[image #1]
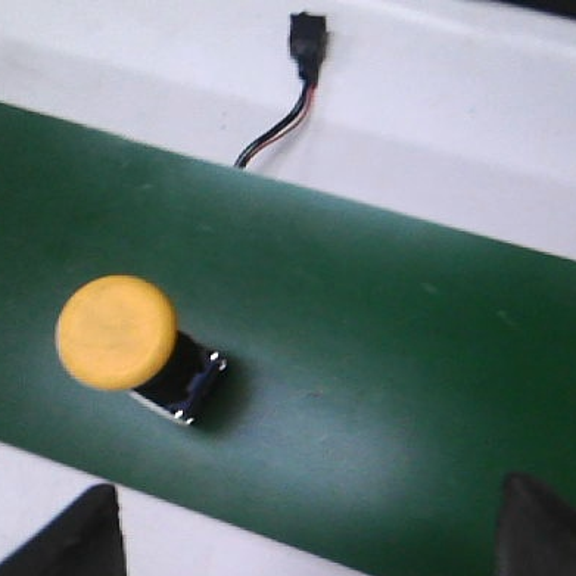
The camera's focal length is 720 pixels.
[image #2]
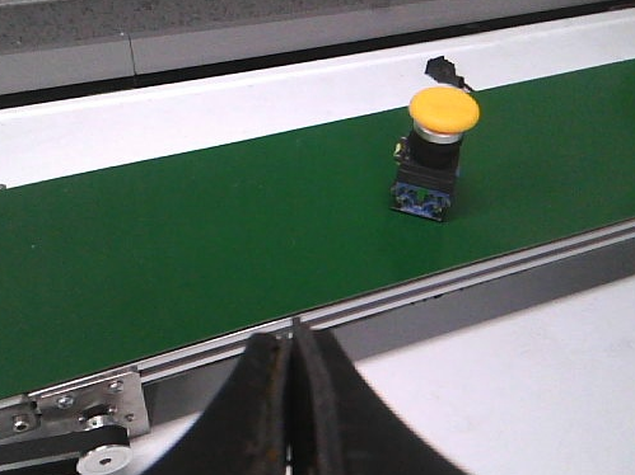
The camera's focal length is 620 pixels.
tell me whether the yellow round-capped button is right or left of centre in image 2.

right

